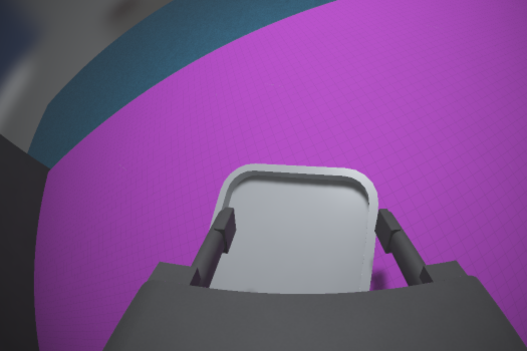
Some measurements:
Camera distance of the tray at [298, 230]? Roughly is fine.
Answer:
22 cm
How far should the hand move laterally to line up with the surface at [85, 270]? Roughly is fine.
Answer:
33 cm to the left
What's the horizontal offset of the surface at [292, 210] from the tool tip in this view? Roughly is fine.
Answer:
1 cm to the left
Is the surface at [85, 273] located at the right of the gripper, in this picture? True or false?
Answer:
false
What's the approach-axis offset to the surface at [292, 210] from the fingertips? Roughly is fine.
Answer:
6 cm
